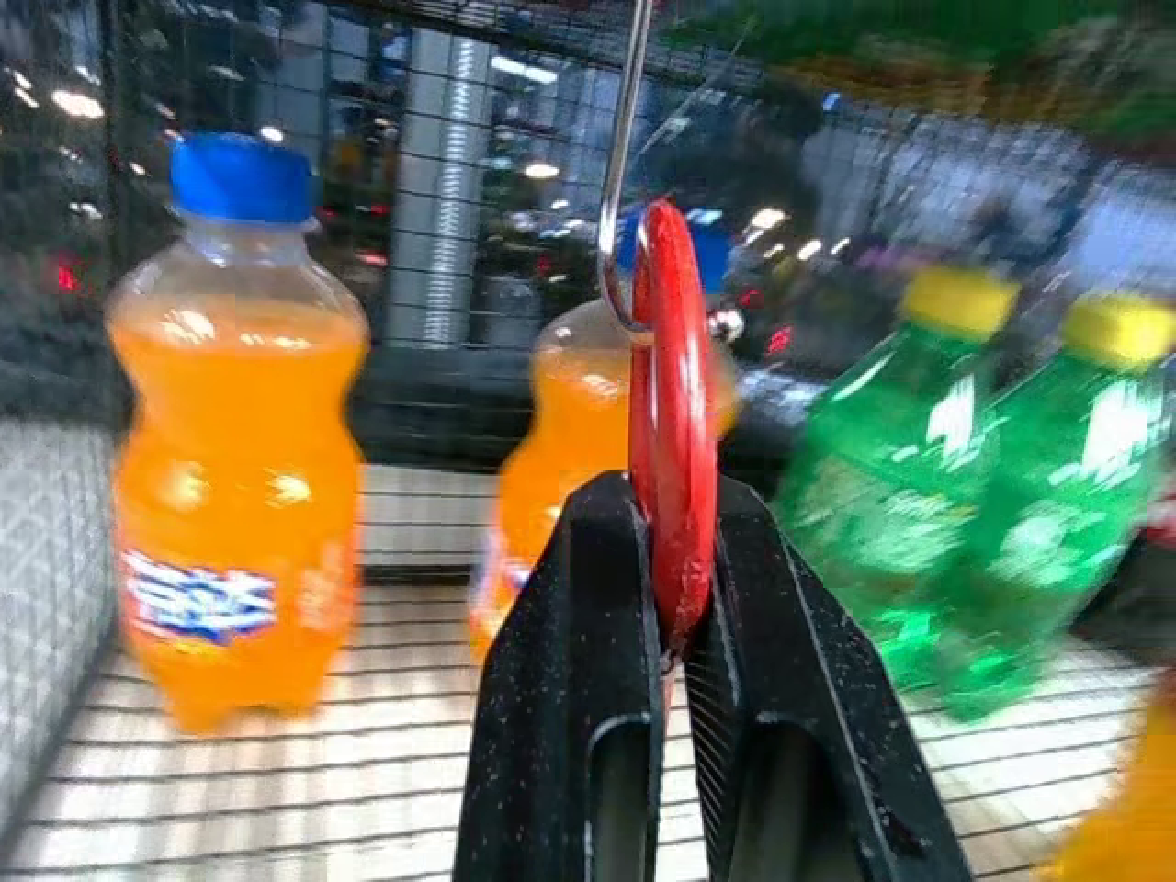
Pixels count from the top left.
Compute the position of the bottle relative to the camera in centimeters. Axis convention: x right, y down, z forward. (-8.5, -2.5, 17.2)
